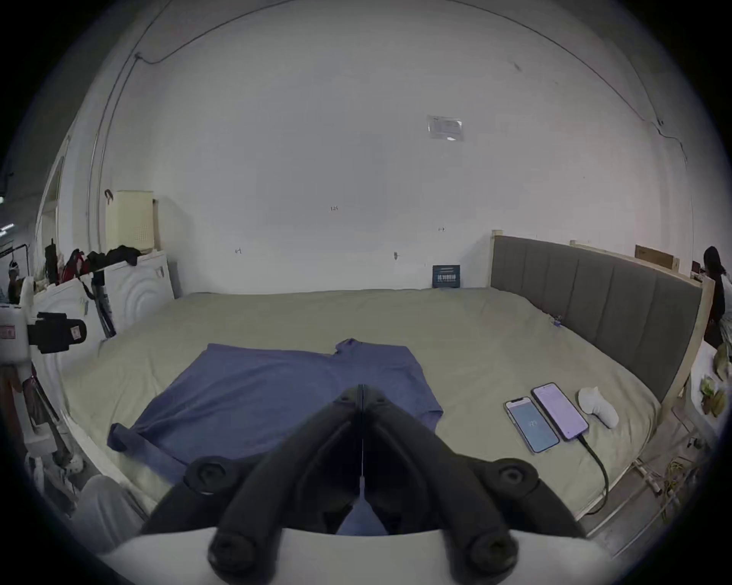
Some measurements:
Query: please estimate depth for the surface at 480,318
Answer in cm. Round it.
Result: I'd say 72 centimeters.
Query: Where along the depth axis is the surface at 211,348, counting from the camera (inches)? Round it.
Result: Its depth is about 22 inches.
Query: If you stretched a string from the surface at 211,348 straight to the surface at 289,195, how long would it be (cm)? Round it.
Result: Looks like 92 centimeters.
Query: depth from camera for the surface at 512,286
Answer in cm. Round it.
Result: Maybe 91 centimeters.
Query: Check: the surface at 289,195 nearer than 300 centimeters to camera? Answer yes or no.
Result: Yes.
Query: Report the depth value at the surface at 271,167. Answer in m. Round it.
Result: The surface at 271,167 sits about 1.06 meters away.
